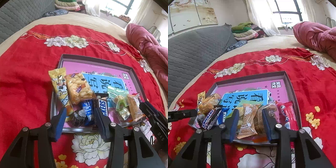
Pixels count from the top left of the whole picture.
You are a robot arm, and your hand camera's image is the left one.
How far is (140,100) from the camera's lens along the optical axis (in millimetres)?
220

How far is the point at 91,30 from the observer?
0.48m

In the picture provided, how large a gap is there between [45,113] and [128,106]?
0.21 m

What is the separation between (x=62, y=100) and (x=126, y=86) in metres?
0.23

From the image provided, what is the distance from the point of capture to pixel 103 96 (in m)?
0.17

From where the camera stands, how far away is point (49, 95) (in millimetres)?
180

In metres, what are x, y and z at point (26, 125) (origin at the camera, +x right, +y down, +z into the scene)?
(-0.118, 0.083, 0.114)

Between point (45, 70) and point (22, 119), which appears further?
point (45, 70)

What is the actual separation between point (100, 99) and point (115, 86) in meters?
0.12

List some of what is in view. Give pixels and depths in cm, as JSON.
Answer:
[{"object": "blue packet", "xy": [88, 110], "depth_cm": 16.5}, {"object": "yellow packet", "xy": [60, 84], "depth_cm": 16.1}, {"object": "small dark candy", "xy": [77, 117], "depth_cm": 14.1}, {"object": "box", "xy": [97, 59], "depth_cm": 27.5}]

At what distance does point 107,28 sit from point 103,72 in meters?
0.77

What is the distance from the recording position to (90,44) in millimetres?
352

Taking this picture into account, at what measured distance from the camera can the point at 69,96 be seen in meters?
0.16

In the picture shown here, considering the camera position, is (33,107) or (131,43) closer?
(33,107)

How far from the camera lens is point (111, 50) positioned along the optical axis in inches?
15.32

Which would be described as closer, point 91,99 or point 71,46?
point 91,99

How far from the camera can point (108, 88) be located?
0.785 ft

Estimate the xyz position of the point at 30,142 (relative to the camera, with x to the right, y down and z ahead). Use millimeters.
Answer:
(-50, 54, 47)
